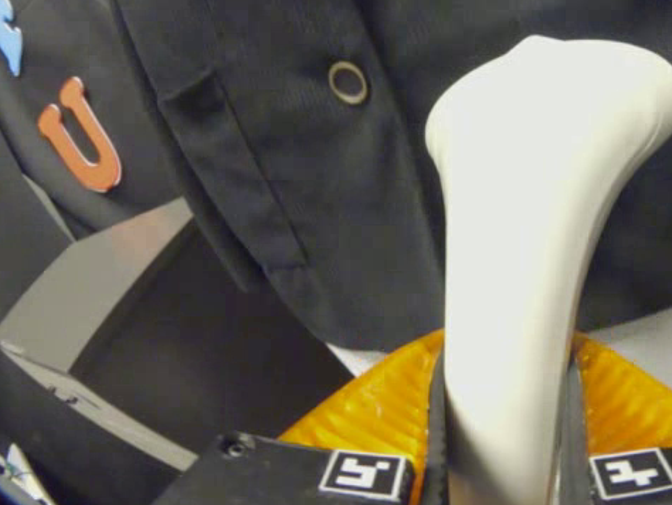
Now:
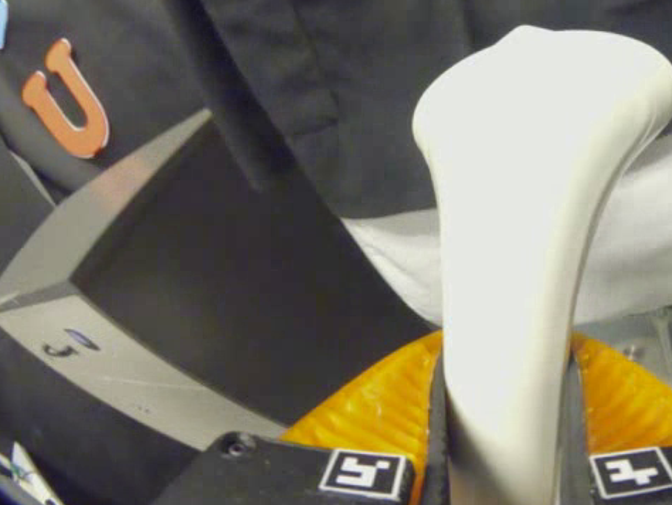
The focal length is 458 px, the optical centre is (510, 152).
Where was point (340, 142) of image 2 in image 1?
[311, 282]
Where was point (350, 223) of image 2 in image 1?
[331, 346]
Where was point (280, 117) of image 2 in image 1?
[254, 249]
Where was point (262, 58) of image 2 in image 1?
[230, 194]
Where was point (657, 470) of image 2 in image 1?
on the gripper
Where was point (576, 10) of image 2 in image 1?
hidden
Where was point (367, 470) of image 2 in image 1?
on the gripper
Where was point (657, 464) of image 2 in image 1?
on the gripper
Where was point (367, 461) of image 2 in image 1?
on the gripper
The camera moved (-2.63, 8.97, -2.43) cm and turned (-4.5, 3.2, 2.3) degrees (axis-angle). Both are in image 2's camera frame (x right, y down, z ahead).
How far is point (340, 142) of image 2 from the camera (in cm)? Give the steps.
In image 1: (311, 282)
Lens distortion: too large to triangulate
Estimated depth ≈ 29.1 cm
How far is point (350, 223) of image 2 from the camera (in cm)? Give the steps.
In image 1: (331, 346)
Lens distortion: too large to triangulate
Estimated depth ≈ 33.0 cm
